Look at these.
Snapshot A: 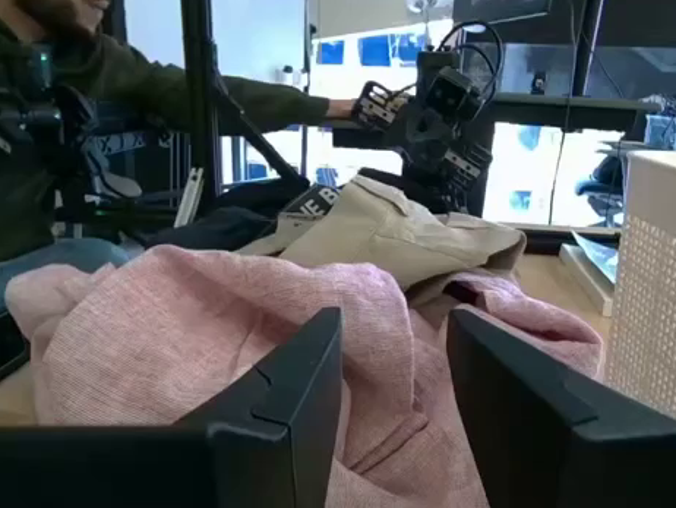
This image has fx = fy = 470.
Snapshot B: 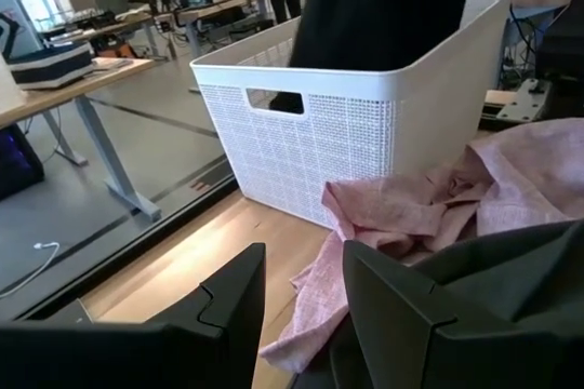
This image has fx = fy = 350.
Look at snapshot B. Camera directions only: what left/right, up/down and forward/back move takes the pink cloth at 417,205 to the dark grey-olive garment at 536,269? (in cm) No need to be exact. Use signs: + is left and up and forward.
-3, -4, -12
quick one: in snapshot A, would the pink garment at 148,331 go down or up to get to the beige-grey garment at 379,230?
up
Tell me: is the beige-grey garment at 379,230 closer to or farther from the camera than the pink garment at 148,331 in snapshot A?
farther
